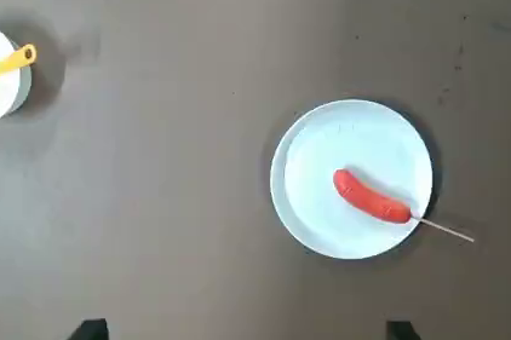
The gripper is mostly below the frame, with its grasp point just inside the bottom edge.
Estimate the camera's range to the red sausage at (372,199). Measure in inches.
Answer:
Around 21 in
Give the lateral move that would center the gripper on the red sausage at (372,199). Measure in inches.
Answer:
4 in to the right
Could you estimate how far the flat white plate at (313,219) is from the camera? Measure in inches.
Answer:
Around 22 in
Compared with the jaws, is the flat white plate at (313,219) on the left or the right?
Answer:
Right
